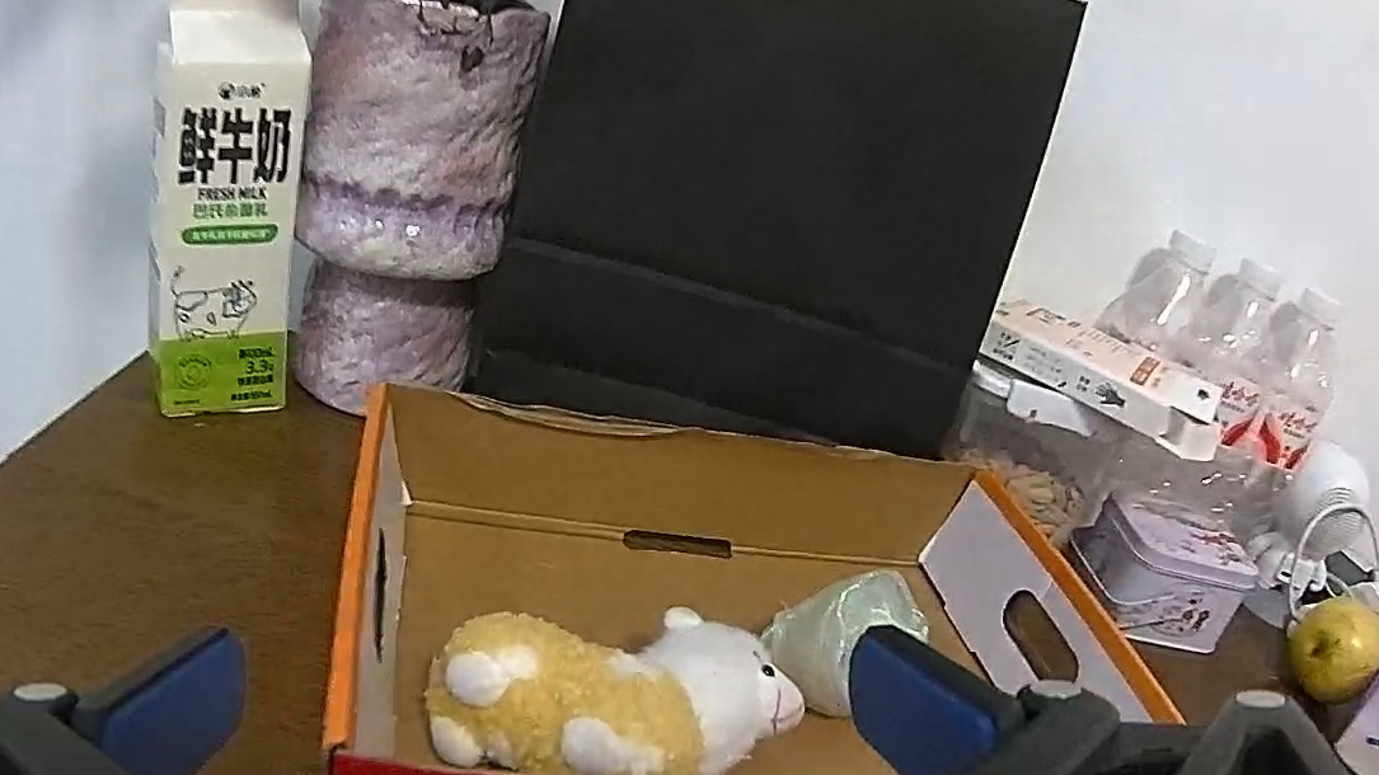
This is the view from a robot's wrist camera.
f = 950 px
Tell me how wide the mottled purple vase at (422, 90) is. Round it.
0.11 m

What distance is the mottled purple vase at (422, 90) from the camera at? Round it.
0.45 m

